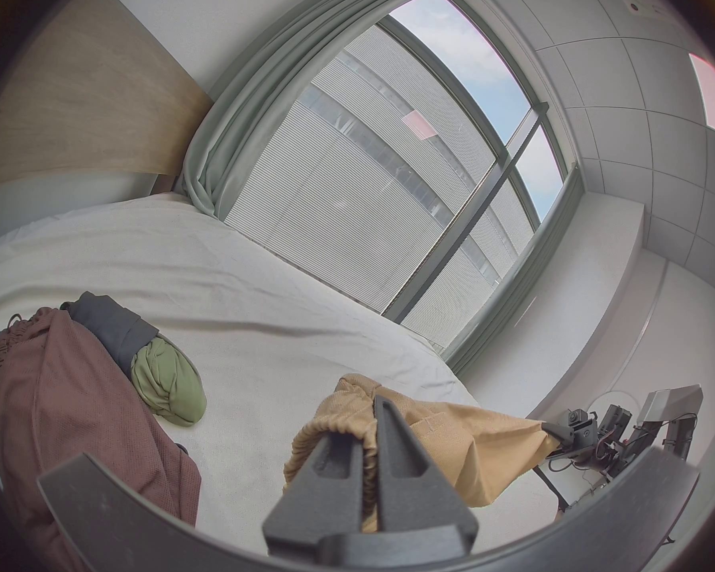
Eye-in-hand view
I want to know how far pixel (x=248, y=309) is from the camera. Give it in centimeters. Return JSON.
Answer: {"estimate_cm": 52}
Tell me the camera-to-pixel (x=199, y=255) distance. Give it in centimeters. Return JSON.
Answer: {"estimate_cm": 56}
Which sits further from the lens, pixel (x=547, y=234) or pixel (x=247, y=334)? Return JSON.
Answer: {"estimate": "pixel (x=547, y=234)"}
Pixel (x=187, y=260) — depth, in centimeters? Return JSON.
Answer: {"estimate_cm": 49}
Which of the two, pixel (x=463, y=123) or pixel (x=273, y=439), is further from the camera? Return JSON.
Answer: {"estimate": "pixel (x=463, y=123)"}
